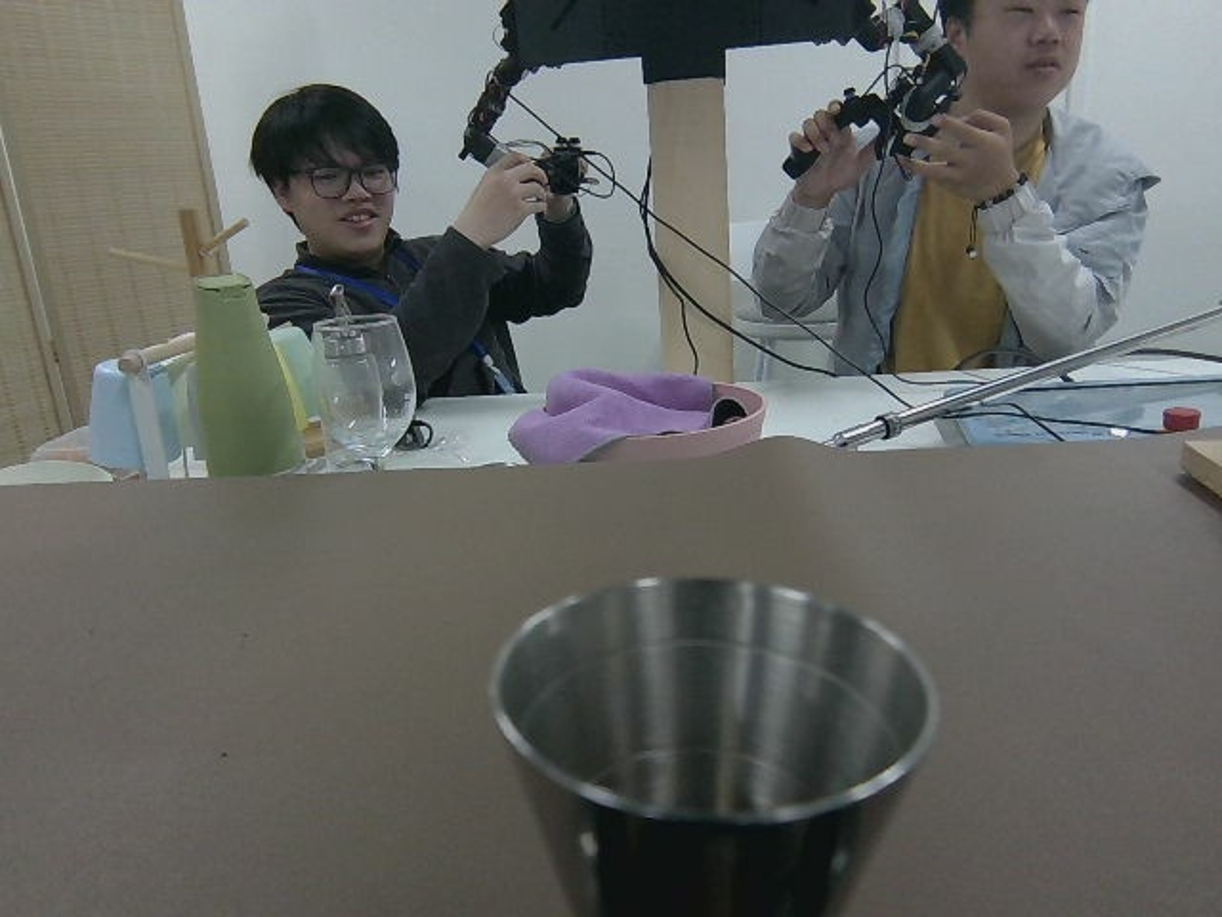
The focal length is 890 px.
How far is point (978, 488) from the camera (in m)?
0.49
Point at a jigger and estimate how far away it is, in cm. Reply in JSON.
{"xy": [715, 736], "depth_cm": 22.4}
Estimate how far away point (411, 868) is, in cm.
24.6
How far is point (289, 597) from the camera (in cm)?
42.3
